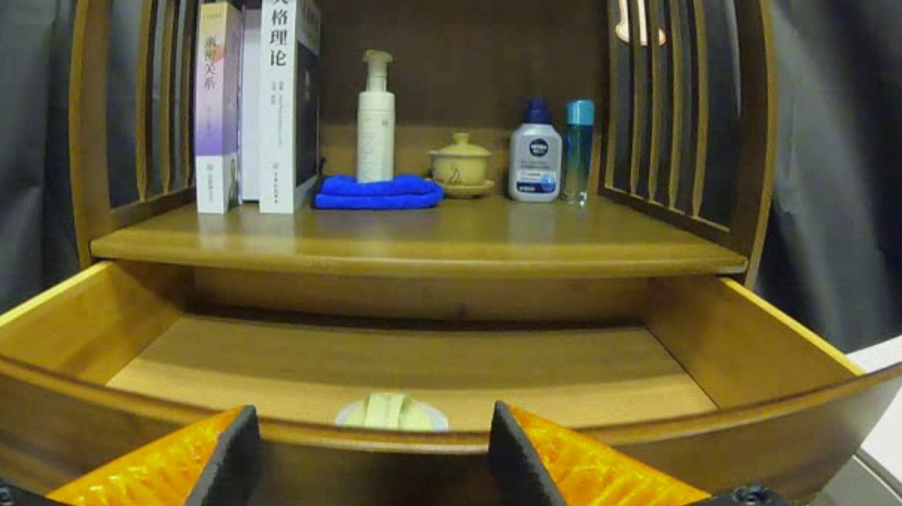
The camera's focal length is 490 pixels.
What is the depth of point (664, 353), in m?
0.39
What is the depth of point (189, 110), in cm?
49.4
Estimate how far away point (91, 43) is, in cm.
30.6
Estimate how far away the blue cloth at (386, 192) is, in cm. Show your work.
Real size ≈ 13.2 cm
Edge pixels: (317, 192), (442, 192)
Size in pixels = 442 - 317 = 125 px
Depth = focal length · real size / size in pixels = 490 · 13.2 / 125 = 51.7 cm
